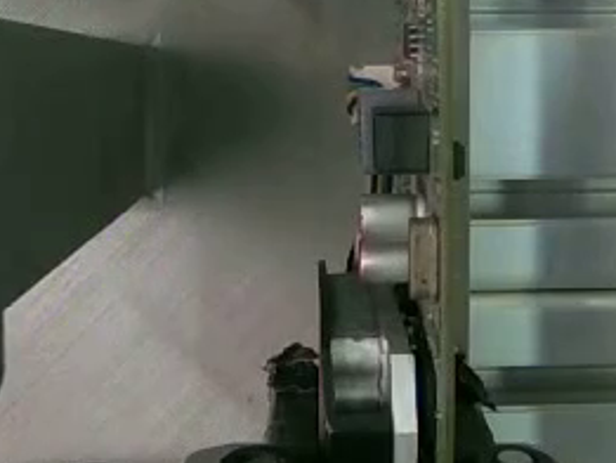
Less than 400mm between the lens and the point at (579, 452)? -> Yes
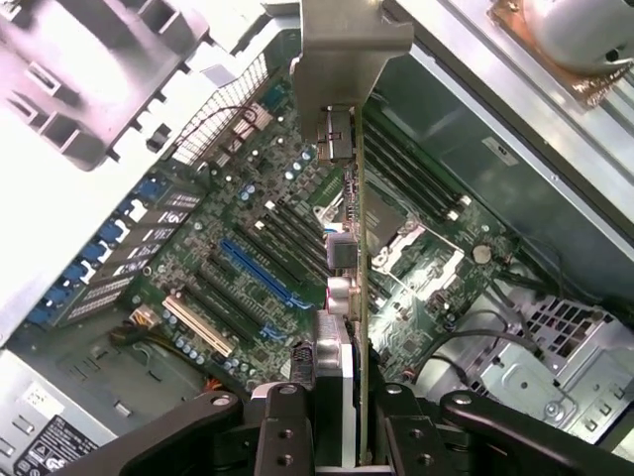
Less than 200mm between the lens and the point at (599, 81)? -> No
